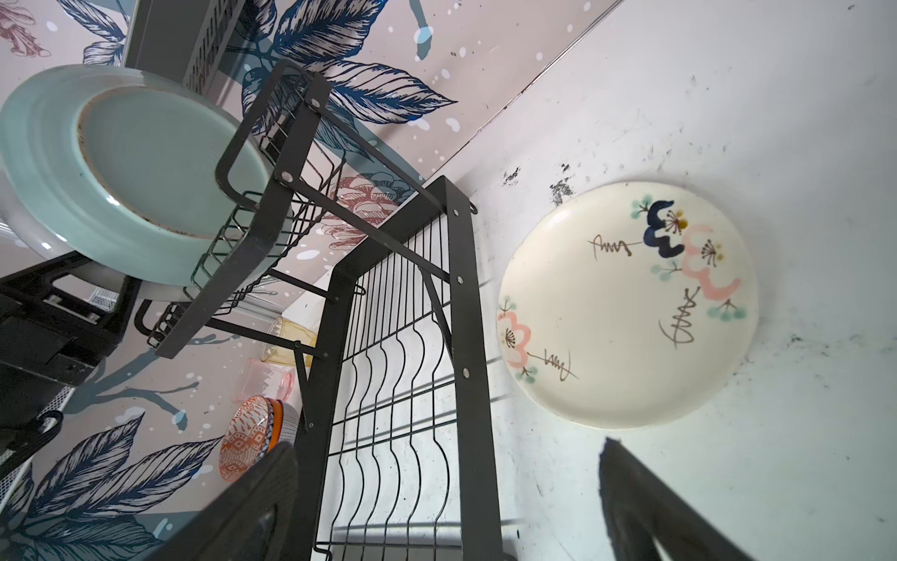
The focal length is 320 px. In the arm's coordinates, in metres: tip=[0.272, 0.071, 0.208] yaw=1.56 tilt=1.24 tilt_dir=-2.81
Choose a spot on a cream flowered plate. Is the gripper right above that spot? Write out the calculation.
Cream flowered plate: pixel (627, 318)
Spot straight below the gripper: (649, 491)
Error right in the image ≈ 0.025 m (measured in the arm's xy plane; from this camera angle, the point appears left of the landing spot)
Error up in the image ≈ 0.109 m
Image right, in the arm's axes = (cos(yaw), sin(yaw)) = (cos(1.56), sin(1.56)) = (0.011, 1.000)
Image up, in the arm's axes = (-sin(yaw), cos(yaw)) = (-1.000, 0.011)
Move = error right × image right + error up × image up = 0.025 × (0.011, 1.000) + 0.109 × (-1.000, 0.011) = (-0.109, 0.026) m
Target = tip + move = (0.272, 0.071) + (-0.109, 0.026) = (0.163, 0.097) m
Distance to move = √((-0.109)² + 0.026²) = 0.112 m
Lined up (within 0.02 m)? 0.112 ≥ 0.02, so no
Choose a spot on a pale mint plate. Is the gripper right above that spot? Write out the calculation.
Pale mint plate: pixel (113, 143)
Spot straight below the gripper: (649, 491)
Error right in the image ≈ -0.197 m
Error up in the image ≈ 0.201 m
Image right, in the arm's axes = (cos(yaw), sin(yaw)) = (cos(1.56), sin(1.56)) = (0.011, 1.000)
Image up, in the arm's axes = (-sin(yaw), cos(yaw)) = (-1.000, 0.011)
Move = error right × image right + error up × image up = -0.197 × (0.011, 1.000) + 0.201 × (-1.000, 0.011) = (-0.203, -0.195) m
Target = tip + move = (0.272, 0.071) + (-0.203, -0.195) = (0.069, -0.124) m
Distance to move = √((-0.203)² + (-0.195)²) = 0.281 m
Lined up (within 0.02 m)? 0.281 ≥ 0.02, so no
